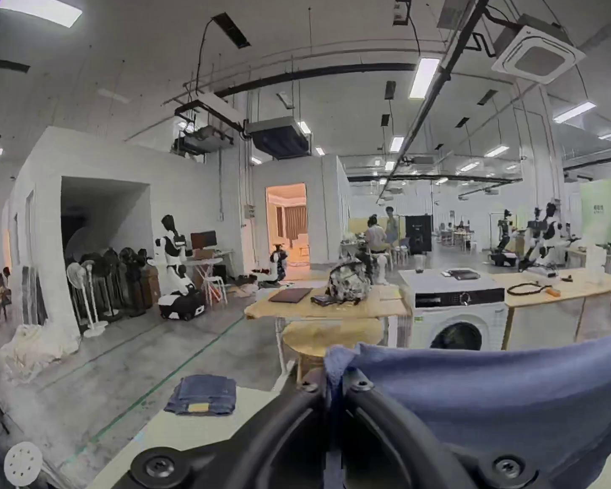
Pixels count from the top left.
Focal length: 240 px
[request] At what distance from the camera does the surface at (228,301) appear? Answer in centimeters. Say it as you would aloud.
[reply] Four hundred sixteen centimetres.
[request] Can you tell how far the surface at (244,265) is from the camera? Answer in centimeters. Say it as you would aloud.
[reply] Five hundred ninety-two centimetres.
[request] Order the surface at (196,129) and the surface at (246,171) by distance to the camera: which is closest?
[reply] The surface at (196,129).
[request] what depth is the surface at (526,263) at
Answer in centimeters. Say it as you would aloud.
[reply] Three hundred fifty-eight centimetres.
